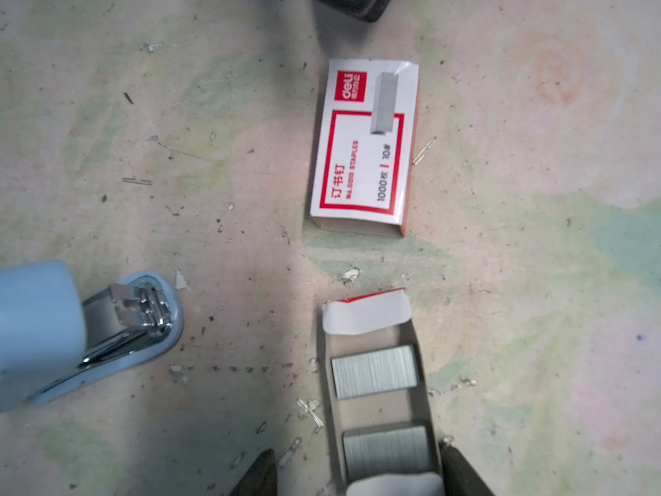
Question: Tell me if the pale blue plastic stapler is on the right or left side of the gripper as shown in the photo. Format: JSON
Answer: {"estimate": "left"}

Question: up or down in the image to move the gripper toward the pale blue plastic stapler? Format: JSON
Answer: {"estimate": "up"}

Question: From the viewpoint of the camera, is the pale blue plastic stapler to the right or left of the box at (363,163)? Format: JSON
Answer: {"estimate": "left"}

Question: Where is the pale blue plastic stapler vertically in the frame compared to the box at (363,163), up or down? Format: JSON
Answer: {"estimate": "down"}

